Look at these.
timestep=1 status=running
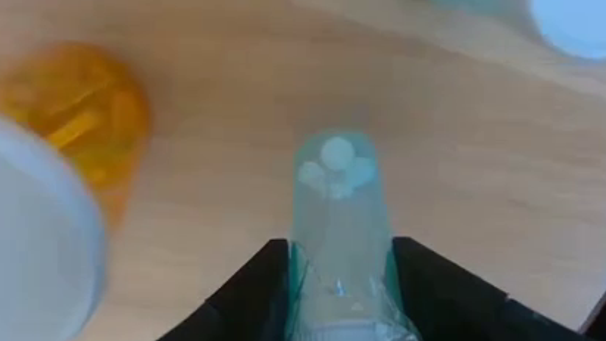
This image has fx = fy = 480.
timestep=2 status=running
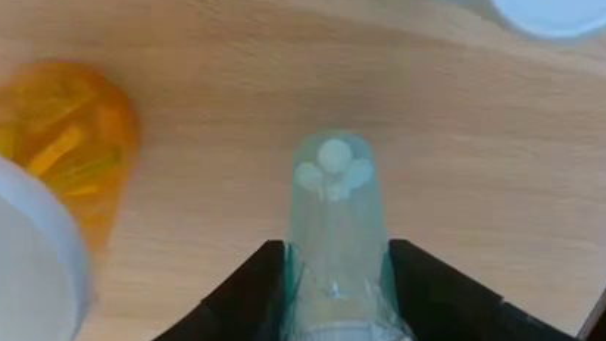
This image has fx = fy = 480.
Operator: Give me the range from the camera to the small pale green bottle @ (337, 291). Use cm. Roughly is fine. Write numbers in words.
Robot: nine centimetres
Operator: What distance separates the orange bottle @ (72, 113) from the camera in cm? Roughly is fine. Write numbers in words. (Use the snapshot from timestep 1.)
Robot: eleven centimetres
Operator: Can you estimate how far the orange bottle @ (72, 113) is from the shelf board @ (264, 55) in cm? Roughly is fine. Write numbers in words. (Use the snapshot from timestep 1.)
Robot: five centimetres
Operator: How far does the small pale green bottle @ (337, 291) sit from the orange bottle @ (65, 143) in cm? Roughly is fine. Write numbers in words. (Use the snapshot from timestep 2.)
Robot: seven centimetres
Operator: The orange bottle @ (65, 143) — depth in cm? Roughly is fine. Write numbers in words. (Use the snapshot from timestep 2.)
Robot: eleven centimetres
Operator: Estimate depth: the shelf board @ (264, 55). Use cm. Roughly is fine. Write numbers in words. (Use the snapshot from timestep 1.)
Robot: twelve centimetres
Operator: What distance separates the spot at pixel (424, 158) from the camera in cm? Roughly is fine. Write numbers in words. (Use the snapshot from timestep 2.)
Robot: fourteen centimetres
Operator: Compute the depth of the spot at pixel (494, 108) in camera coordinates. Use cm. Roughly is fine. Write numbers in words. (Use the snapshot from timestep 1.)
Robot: thirteen centimetres
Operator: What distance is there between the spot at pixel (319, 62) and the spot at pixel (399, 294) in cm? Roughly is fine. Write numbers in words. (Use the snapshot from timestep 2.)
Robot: six centimetres
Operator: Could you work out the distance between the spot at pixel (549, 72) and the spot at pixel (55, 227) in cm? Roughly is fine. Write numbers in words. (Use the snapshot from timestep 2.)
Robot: thirteen centimetres
